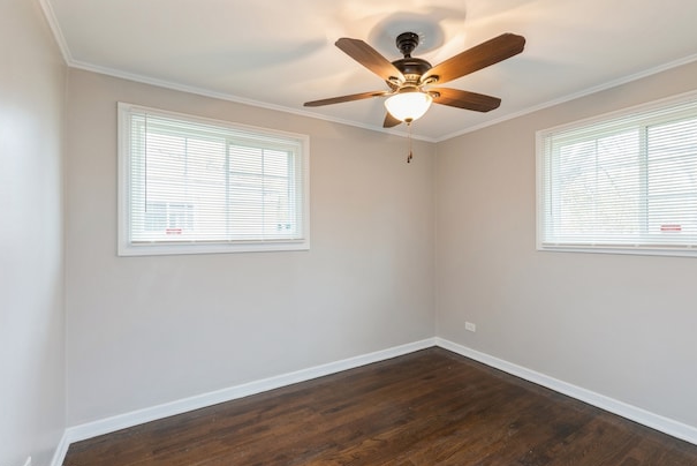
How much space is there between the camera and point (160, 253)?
8.62ft

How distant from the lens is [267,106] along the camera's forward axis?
3097mm

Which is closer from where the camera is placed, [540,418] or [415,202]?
[540,418]

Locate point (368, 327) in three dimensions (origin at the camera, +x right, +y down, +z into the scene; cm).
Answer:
(22, 103, 369)

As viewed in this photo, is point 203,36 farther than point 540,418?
No

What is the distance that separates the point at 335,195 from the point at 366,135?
779 mm

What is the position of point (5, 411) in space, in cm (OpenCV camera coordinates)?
(-135, 70, 134)

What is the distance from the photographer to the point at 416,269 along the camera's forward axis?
4072 mm

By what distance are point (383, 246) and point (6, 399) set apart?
3057 millimetres

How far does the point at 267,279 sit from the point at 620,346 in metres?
2.95

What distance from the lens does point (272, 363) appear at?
311 centimetres

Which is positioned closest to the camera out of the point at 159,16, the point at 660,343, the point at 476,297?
the point at 159,16

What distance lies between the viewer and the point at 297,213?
328 centimetres

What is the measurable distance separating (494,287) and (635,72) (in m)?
2.15

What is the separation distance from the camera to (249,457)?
2.16m

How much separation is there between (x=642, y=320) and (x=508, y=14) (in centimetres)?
237

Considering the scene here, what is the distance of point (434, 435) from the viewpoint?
2.37 meters

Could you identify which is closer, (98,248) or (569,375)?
(98,248)

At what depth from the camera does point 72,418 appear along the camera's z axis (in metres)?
2.33

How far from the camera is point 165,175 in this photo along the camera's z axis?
268 centimetres

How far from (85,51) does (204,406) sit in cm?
270

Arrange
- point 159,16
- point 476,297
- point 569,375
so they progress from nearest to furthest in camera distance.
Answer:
point 159,16, point 569,375, point 476,297

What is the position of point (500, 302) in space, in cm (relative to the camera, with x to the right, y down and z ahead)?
(159, 73, 349)
